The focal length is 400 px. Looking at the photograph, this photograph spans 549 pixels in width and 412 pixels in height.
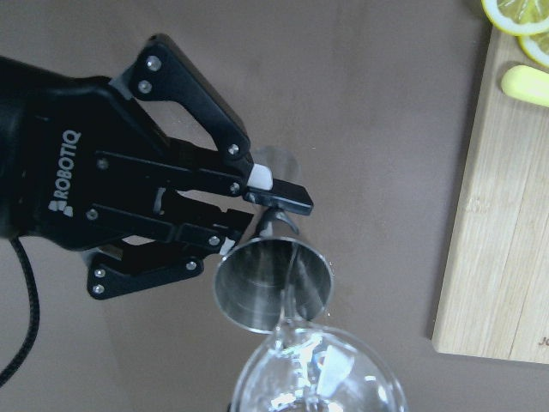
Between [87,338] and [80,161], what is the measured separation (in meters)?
0.326

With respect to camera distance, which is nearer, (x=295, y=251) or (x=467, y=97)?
(x=295, y=251)

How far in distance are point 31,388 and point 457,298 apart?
0.472 m

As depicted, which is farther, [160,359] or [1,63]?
[160,359]

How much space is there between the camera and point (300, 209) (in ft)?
0.663

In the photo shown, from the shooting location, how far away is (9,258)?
0.402 m

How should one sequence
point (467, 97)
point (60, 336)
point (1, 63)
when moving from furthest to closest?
point (60, 336)
point (467, 97)
point (1, 63)

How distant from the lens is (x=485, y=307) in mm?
343

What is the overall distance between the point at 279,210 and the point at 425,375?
295 mm

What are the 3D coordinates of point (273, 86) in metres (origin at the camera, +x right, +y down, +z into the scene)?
(-0.002, -0.096, 0.321)

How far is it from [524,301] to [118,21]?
40.9 centimetres

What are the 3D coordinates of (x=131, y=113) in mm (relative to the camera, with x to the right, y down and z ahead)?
(-59, -37, 163)

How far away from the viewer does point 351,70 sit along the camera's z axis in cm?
31.1

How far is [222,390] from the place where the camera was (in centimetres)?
42.5

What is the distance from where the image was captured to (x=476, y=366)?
382 millimetres

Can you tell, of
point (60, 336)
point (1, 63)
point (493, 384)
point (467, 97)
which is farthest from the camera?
point (60, 336)

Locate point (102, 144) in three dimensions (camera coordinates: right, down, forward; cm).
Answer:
(-7.2, -2.5, 16.5)

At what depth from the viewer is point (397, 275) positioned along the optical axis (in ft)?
1.186

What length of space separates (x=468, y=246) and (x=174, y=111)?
271mm

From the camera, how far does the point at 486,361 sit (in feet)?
1.243

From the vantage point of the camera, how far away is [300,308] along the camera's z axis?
0.169 m

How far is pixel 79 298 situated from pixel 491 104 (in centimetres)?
41.5

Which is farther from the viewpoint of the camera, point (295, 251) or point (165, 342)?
point (165, 342)
